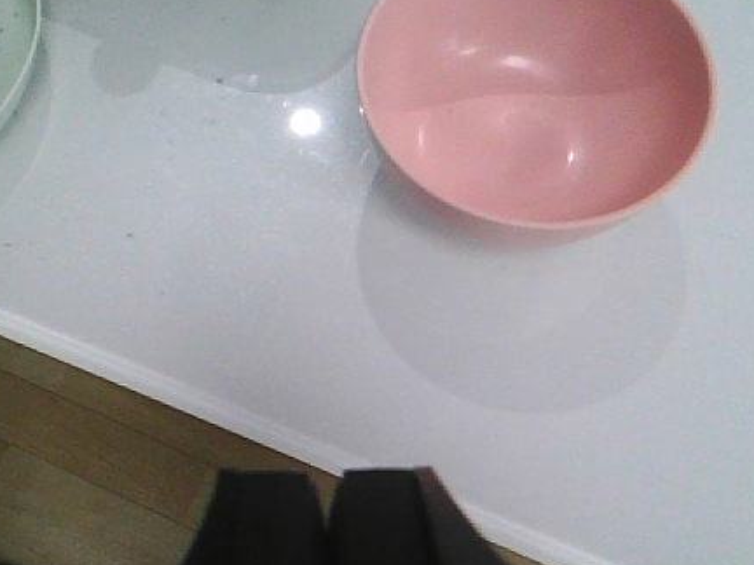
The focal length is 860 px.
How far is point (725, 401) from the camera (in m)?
0.34
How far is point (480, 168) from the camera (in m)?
0.38
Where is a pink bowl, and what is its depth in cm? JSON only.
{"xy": [534, 79], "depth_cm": 38.1}
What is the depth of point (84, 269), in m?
0.36
